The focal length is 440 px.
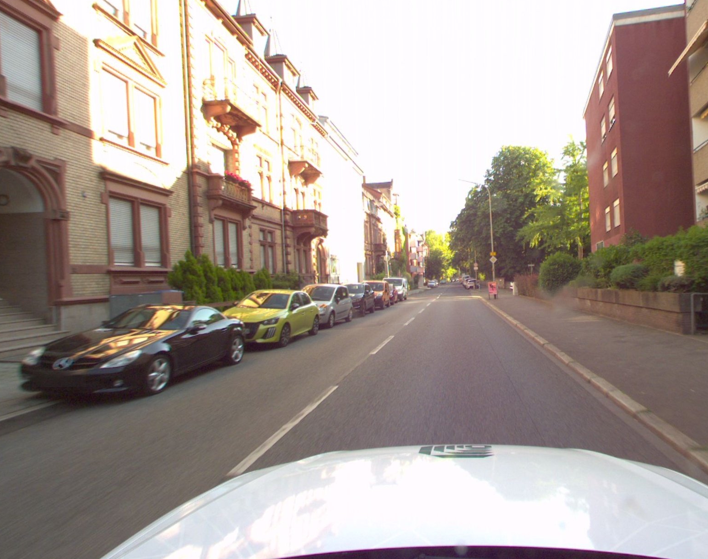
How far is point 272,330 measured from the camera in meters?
11.9

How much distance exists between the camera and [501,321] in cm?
1539

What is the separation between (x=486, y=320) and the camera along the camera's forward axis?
630 inches

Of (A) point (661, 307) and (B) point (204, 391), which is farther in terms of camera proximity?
(A) point (661, 307)

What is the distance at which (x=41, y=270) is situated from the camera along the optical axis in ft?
43.7

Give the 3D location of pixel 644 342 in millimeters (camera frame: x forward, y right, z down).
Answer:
(7998, 5879, 1289)

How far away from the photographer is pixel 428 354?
29.4 ft

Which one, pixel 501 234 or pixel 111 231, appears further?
pixel 501 234

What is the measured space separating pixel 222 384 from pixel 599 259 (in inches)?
491

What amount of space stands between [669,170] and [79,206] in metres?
23.6

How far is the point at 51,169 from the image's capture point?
13.2 meters

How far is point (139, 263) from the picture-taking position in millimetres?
16030

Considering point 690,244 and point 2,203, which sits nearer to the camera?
point 690,244

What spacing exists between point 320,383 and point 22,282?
33.2 feet

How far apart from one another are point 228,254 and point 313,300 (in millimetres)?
7362

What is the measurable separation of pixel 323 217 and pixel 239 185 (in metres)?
9.41

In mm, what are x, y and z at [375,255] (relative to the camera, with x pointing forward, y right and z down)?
(55006, 3044, -2952)

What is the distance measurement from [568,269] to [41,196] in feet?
65.5

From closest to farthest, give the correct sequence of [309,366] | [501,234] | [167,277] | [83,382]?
[83,382] < [309,366] < [167,277] < [501,234]

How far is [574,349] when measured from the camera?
27.0 feet

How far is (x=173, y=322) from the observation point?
387 inches

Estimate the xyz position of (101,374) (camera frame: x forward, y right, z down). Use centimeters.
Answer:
(720, -341, 132)

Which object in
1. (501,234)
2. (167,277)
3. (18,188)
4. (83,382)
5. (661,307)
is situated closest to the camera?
(83,382)
